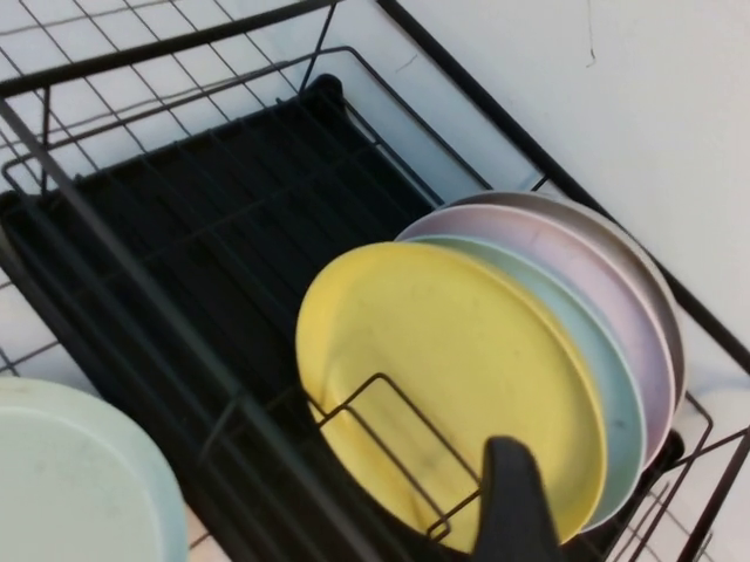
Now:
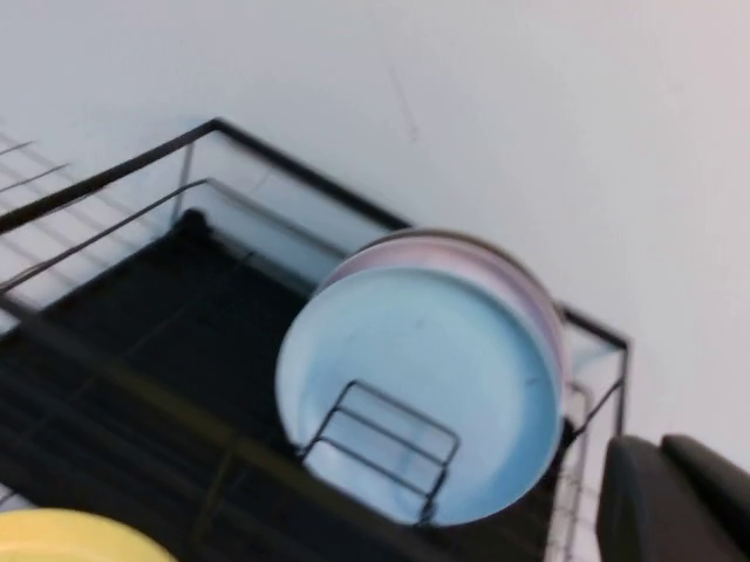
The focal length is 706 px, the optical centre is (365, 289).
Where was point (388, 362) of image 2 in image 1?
[432, 358]
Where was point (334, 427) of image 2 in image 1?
[359, 405]
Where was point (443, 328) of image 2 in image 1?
[502, 347]
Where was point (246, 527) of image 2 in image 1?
[235, 474]
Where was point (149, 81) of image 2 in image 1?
out of view
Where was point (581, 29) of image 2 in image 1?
out of view
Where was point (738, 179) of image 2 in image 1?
out of view
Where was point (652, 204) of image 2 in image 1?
out of view
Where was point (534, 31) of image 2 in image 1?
out of view
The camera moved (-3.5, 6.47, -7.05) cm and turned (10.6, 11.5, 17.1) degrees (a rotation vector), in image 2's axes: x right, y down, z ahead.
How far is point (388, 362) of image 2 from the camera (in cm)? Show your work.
Match in image 1: (432, 358)
Lens distortion: small
With the camera's turn undone = (432, 358) rotated by (-10.6, -11.5, -17.1) degrees = (329, 490)
Parallax in y = 490 - 362 = 128 px
Pixels from centre = 490 - 289 = 201 px
Depth = (focal length * move down - pixels from centre * move ahead) / parallax = (706 * 6.47 - 201 * (-7.05)) / 128 = (4567.82 - (-1417.05)) / 128 = 5984.87 / 128 = 46.8 cm
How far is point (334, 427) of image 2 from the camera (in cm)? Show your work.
Match in image 1: (359, 405)
Lens distortion: small
With the camera's turn undone = (359, 405) rotated by (-10.6, -11.5, -17.1) degrees = (271, 565)
Parallax in y = 565 - 427 = 138 px
Pixels from centre = 565 - 289 = 276 px
Depth = (focal length * move down - pixels from centre * move ahead) / parallax = (706 * 6.47 - 276 * (-7.05)) / 138 = (4567.82 - (-1945.8)) / 138 = 6513.62 / 138 = 47.2 cm
